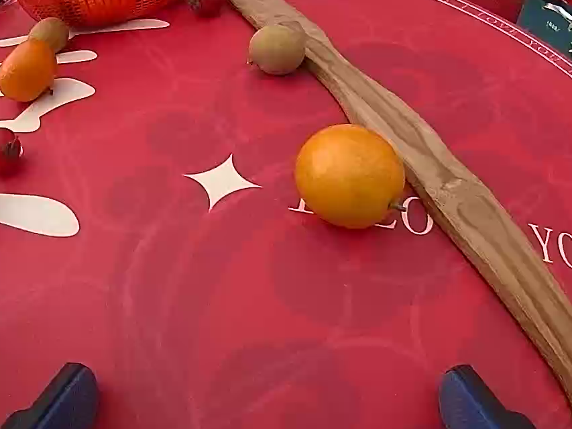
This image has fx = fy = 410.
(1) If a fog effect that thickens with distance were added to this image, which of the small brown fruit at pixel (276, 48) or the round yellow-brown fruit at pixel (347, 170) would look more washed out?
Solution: The small brown fruit
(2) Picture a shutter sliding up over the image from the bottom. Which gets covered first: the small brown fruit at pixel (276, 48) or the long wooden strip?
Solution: The long wooden strip
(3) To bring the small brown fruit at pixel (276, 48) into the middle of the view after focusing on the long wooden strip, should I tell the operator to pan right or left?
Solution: Left
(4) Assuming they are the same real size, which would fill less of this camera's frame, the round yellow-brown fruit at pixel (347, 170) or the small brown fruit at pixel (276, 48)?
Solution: The small brown fruit
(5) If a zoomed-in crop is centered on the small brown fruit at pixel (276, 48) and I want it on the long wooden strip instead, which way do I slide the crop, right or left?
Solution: Right
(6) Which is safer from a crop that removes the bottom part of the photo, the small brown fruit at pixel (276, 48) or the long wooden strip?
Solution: The small brown fruit
